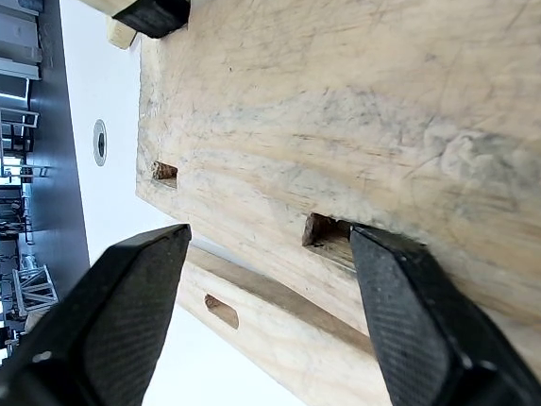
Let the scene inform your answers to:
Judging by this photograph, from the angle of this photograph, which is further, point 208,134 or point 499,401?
point 208,134

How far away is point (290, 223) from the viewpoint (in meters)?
0.120

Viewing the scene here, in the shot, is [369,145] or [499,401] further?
[369,145]

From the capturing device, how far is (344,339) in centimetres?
9.8

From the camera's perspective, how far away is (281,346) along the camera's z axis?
4.72 inches

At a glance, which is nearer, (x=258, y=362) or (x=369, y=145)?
(x=369, y=145)

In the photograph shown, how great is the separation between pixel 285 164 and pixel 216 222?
0.050 m

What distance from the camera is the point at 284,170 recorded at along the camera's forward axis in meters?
0.118

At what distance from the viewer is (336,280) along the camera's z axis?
97 mm

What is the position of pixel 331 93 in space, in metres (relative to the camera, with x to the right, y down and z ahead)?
(0.021, -0.038, 0.101)

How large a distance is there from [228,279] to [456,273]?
0.314ft

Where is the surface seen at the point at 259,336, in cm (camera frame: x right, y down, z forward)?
(-0.5, 6.1, 12.7)

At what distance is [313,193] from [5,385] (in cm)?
9.6

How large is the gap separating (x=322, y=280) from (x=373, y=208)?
0.102ft

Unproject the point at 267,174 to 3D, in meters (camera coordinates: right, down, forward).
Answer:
(-0.001, -0.012, 0.123)

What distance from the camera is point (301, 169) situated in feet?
0.369

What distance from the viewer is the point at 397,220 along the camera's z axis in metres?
0.093

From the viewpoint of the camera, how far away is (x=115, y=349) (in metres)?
0.065

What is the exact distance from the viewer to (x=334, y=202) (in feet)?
0.350

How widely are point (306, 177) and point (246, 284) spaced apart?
6.1 centimetres

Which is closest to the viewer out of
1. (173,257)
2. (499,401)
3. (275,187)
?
(499,401)

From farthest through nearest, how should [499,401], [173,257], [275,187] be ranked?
[275,187]
[173,257]
[499,401]
